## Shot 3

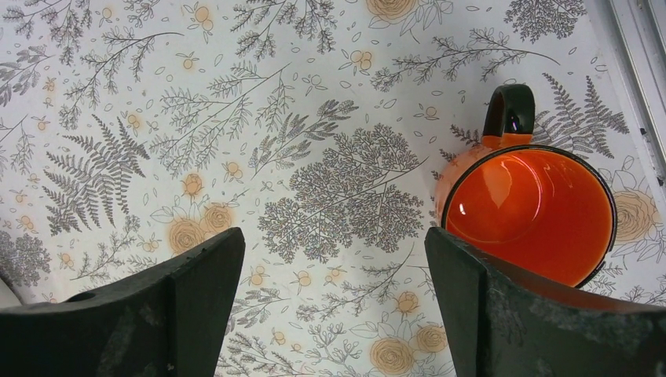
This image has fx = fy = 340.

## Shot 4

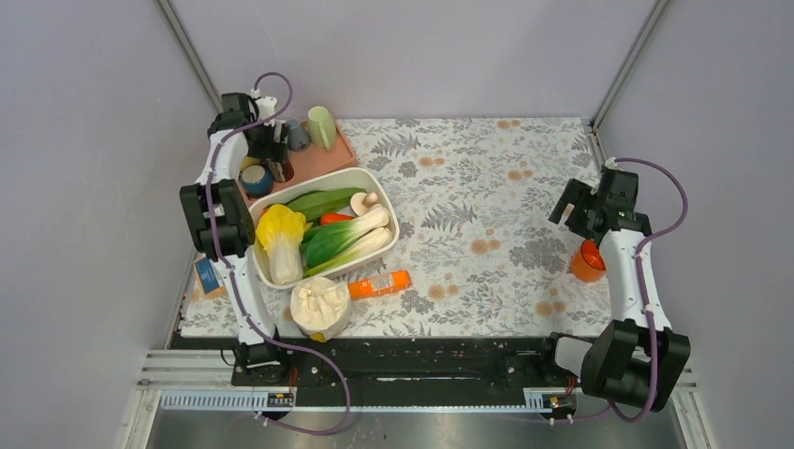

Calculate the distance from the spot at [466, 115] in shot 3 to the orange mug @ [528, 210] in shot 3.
8.6 centimetres

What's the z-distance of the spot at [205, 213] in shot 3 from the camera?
31.7 centimetres

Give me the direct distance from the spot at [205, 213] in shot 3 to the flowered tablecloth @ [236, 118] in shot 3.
9.4 centimetres

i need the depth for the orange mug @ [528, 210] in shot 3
25.3 centimetres

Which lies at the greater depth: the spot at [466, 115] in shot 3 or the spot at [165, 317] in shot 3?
the spot at [466, 115] in shot 3

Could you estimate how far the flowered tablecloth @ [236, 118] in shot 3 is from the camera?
29.3 centimetres

